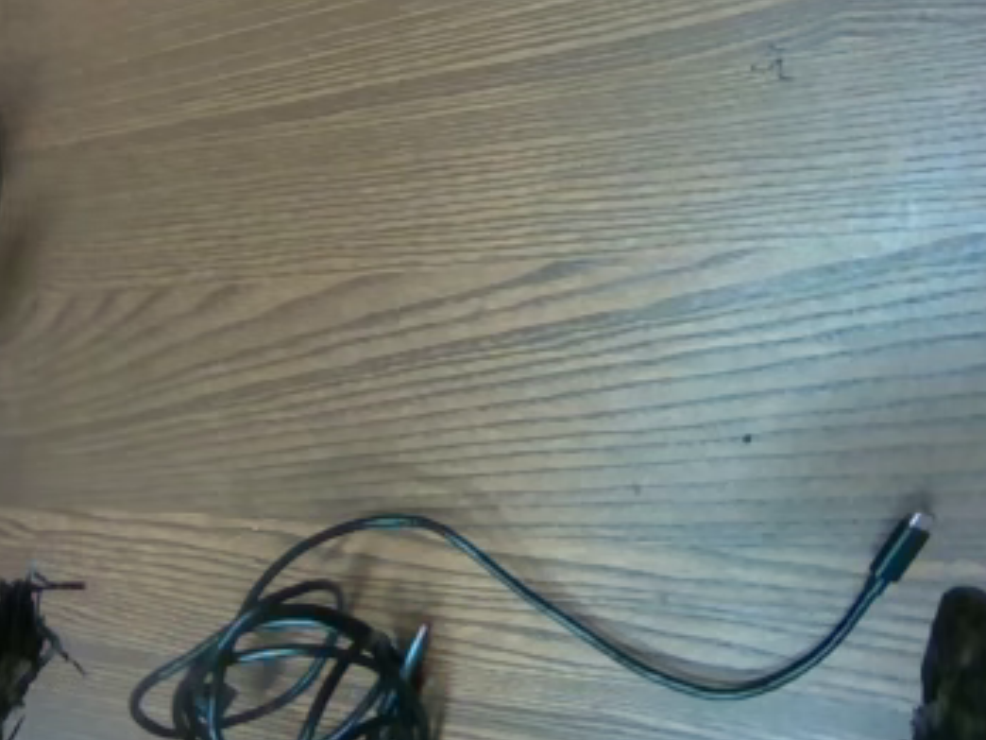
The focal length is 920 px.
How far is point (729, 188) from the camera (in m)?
0.376
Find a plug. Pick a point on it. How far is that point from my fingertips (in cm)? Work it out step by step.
Where the fingertips would meet: pixel (480, 631), depth ≈ 9.5 cm
Plug: pixel (902, 548), depth ≈ 33.6 cm
Ahead = object depth − fingertip depth = 33.6 − 9.5 = 24.1 cm
Right of the fingertips ≈ 15.4 cm
Down from the fingertips ≈ 5.9 cm
Straight-line distance = √(ahead² + right² + down²) = √(24.1² + 15.4² + 5.9²) = 29.2 cm
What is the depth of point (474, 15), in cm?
43.1
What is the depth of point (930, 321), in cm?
34.2
